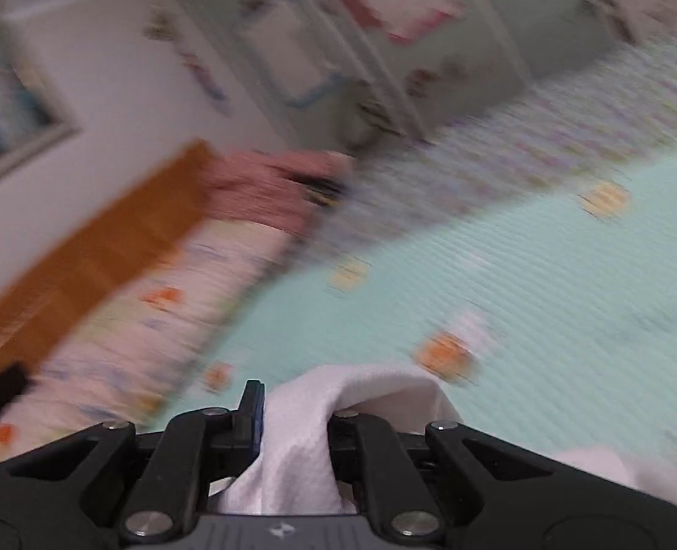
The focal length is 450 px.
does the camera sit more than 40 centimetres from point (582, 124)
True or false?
true
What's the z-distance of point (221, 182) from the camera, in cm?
approx. 154.3 centimetres
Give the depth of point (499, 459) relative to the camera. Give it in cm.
approx. 8.4 centimetres
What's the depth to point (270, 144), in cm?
approx. 259.9 centimetres
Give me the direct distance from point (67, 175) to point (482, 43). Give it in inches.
approx. 80.4 inches
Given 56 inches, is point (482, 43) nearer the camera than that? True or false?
false
